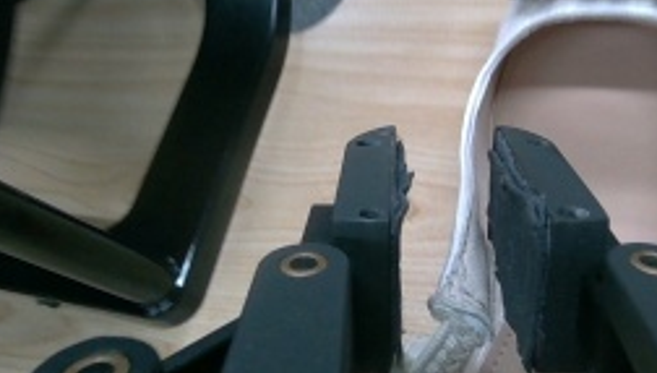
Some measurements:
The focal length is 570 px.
As for the surface at (x=340, y=103) and the surface at (x=371, y=356), the farther away is the surface at (x=340, y=103).
The segment joining the surface at (x=149, y=246) and the surface at (x=76, y=178) has a length of 7.4 centimetres.
Looking at the surface at (x=76, y=178) and the surface at (x=345, y=89), the camera sits closer to the surface at (x=345, y=89).
From where the picture was taken, the surface at (x=181, y=126) is about 24.3 centimetres away.
The distance from the camera to the surface at (x=149, y=246) is 22.1 centimetres.
In this image, the depth of the surface at (x=332, y=76) is roughly 23.4 centimetres.
Going straight from the surface at (x=371, y=356) to the surface at (x=340, y=103) covers 15.9 centimetres.
